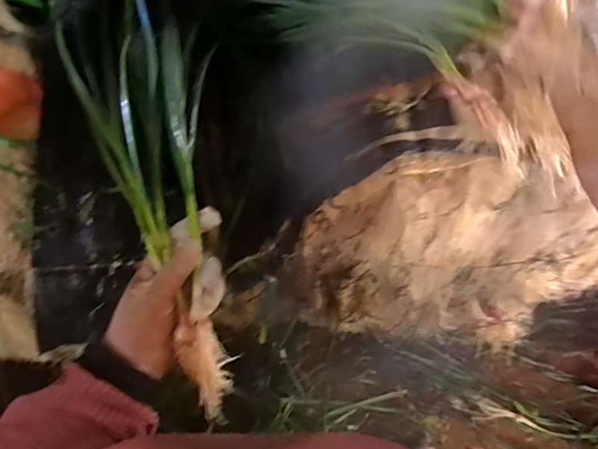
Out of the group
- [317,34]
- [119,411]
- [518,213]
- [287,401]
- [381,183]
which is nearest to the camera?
[119,411]

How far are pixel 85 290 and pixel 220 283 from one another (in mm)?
204

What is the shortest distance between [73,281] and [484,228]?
504 mm

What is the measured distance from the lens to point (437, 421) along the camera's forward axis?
2.742ft

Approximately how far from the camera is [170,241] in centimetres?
37.8

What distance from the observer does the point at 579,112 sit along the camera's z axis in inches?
12.38

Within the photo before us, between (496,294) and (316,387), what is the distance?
361mm

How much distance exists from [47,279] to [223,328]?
1.468 ft

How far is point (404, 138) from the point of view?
458mm

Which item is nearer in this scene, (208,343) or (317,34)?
(208,343)

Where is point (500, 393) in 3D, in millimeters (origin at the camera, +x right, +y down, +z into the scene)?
(379, 324, 881)

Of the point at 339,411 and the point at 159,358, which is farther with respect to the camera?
the point at 339,411

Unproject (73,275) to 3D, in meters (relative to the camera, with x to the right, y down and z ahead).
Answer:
(-0.253, 0.058, 0.460)

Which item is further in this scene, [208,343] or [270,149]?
[270,149]

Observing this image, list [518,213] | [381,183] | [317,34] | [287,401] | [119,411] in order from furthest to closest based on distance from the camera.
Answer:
1. [287,401]
2. [518,213]
3. [317,34]
4. [381,183]
5. [119,411]

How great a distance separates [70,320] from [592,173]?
487mm

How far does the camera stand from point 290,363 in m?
0.839

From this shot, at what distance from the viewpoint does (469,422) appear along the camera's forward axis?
84.6cm

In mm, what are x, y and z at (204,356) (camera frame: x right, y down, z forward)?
(-82, 114, 365)

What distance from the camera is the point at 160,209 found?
15.14 inches

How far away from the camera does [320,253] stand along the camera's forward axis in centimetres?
63.7

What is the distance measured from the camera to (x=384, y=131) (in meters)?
0.451

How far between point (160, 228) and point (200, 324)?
0.094 m
